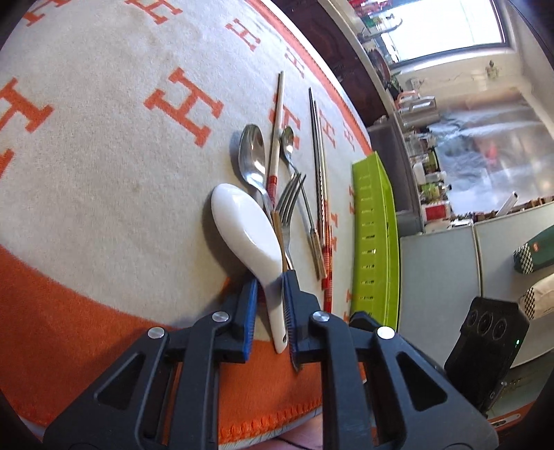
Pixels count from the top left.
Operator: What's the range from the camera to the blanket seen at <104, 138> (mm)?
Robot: 68
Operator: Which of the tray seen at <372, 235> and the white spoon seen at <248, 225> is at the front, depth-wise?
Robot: white spoon
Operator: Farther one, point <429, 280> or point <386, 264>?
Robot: point <429, 280>
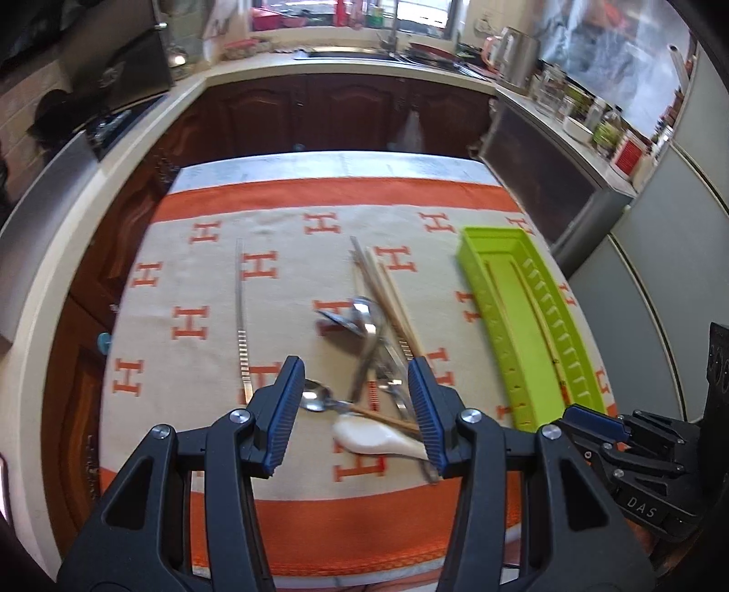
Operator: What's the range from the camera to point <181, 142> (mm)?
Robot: 591
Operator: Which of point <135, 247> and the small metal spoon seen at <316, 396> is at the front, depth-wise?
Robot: small metal spoon seen at <316, 396>
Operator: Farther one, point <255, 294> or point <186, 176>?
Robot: point <186, 176>
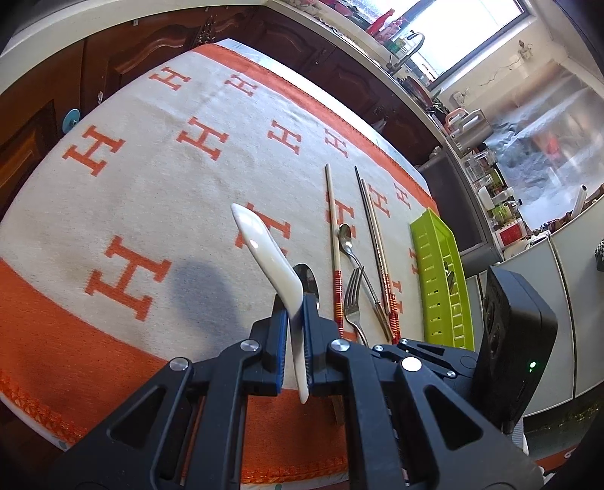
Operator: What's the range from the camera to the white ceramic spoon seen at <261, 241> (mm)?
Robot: 104
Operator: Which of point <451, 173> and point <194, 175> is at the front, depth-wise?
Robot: point <194, 175>
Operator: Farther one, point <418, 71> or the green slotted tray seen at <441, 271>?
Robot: point <418, 71>
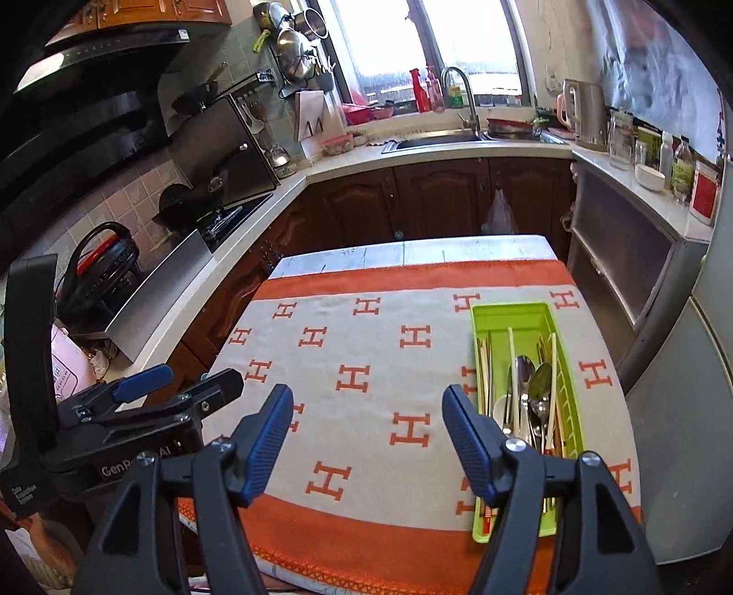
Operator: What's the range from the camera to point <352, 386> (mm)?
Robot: 383
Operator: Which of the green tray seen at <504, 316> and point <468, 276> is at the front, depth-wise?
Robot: green tray seen at <504, 316>
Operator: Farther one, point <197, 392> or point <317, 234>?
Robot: point <317, 234>
